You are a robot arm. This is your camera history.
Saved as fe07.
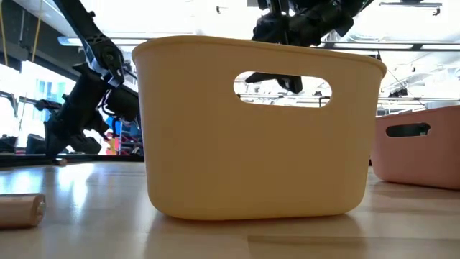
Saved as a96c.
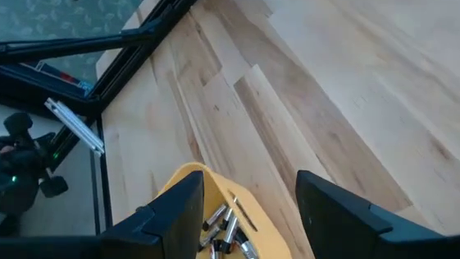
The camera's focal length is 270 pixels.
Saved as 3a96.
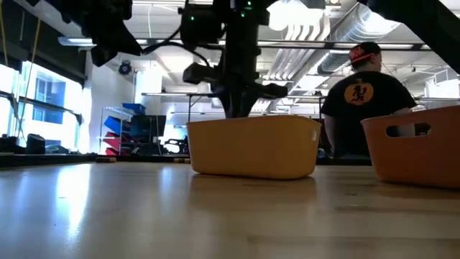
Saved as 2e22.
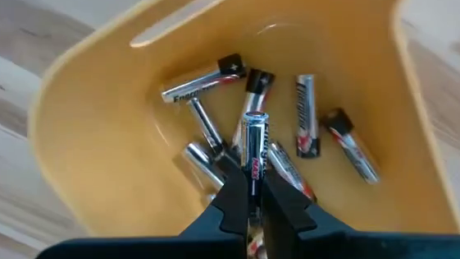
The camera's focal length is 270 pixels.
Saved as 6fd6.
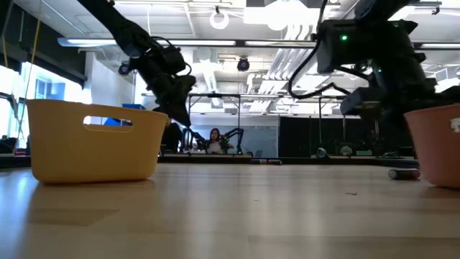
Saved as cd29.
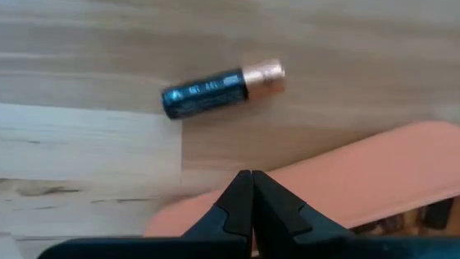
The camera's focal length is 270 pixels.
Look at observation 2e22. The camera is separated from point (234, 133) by 17 cm.
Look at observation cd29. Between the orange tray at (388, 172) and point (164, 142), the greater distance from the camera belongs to point (164, 142).
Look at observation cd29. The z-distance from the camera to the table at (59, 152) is 13 cm.
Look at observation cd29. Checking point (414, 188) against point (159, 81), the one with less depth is point (414, 188).
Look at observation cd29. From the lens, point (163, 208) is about 16 cm away.
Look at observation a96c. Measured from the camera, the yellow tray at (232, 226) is 28 cm away.
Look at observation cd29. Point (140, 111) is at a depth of 12 cm.
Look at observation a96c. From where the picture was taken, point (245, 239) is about 27 cm away.
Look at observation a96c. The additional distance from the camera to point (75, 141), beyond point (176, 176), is 38 cm.
